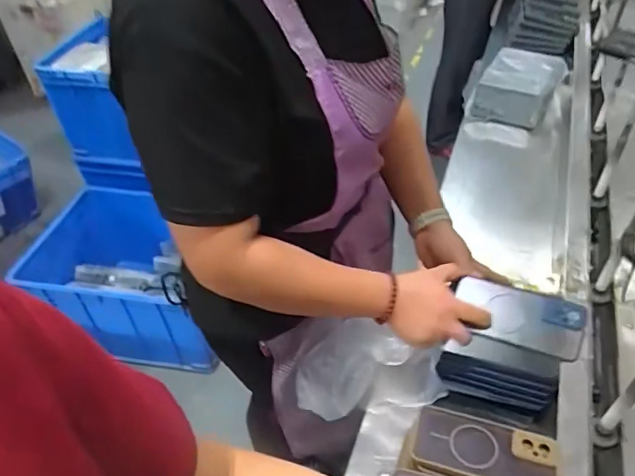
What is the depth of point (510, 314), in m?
0.652
